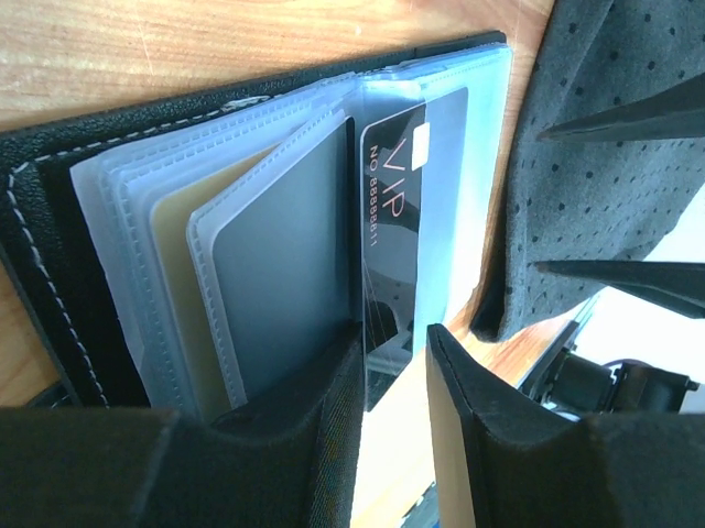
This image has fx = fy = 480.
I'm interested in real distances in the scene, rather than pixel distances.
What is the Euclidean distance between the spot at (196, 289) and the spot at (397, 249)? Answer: 5.8 cm
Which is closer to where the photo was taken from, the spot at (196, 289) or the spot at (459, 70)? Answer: the spot at (196, 289)
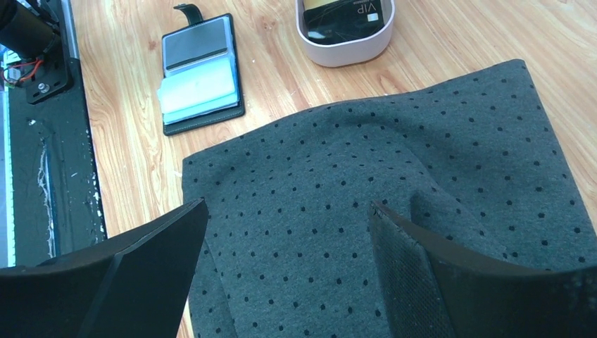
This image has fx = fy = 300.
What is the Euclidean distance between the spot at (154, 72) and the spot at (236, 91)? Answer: 14.0 cm
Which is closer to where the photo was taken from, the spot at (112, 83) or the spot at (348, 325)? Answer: the spot at (348, 325)
